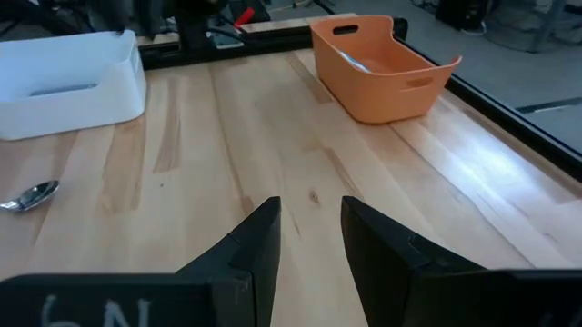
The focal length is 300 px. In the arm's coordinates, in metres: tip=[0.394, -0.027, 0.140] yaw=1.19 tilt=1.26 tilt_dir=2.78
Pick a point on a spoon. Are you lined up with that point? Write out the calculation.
Spoon: pixel (39, 193)
Going straight down, the gripper lands: below the image
Gap right in the image ~ -0.268 m
Gap up in the image ~ 0.135 m
Image right, in the arm's axes = (cos(yaw), sin(yaw)) = (cos(1.19), sin(1.19)) = (0.372, 0.928)
Image up, in the arm's axes = (-sin(yaw), cos(yaw)) = (-0.928, 0.372)
Move = gap right * image right + gap up * image up = -0.268 * (0.372, 0.928) + 0.135 * (-0.928, 0.372) = (-0.225, -0.198) m
Goal = tip + move = (0.394, -0.027) + (-0.225, -0.198) = (0.169, -0.225) m
Distance to move = sqrt((-0.225)**2 + (-0.198)**2) = 0.300 m
Lined up (within 0.02 m)? 0.300 >= 0.02, so no
